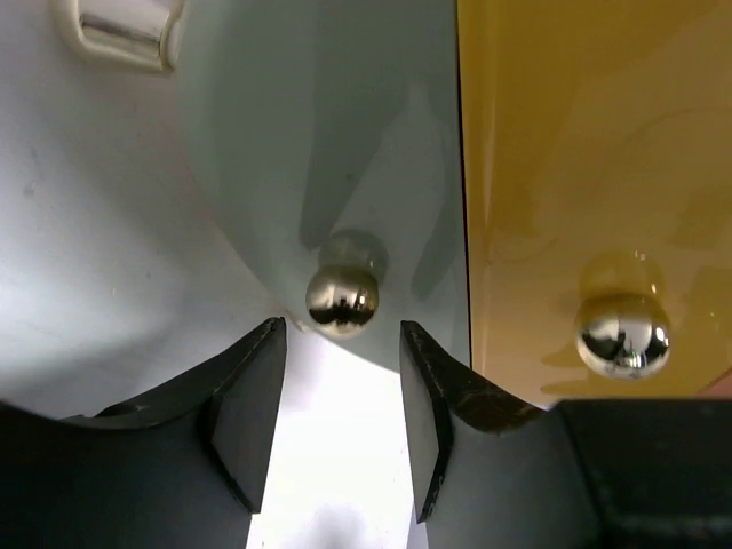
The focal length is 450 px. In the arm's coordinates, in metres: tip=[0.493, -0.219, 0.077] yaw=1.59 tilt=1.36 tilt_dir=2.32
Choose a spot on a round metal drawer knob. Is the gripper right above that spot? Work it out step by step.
Round metal drawer knob: pixel (342, 300)
Going straight down, the gripper lands at: (341, 329)
Gap right in the picture ≈ -0.013 m
Gap up in the picture ≈ 0.013 m
Picture right, in the arm's axes = (cos(yaw), sin(yaw)) = (cos(1.59), sin(1.59)) = (-0.019, 1.000)
Picture up, in the arm's axes = (-sin(yaw), cos(yaw)) = (-1.000, -0.019)
Move = gap right × picture right + gap up × picture up = -0.013 × (-0.019, 1.000) + 0.013 × (-1.000, -0.019) = (-0.013, -0.013) m
Target = tip + move = (0.493, -0.219) + (-0.013, -0.013) = (0.480, -0.232) m
Length of the move = √((-0.013)² + (-0.013)²) = 0.018 m
Lined up (within 0.02 m)? 0.018 < 0.02, so yes
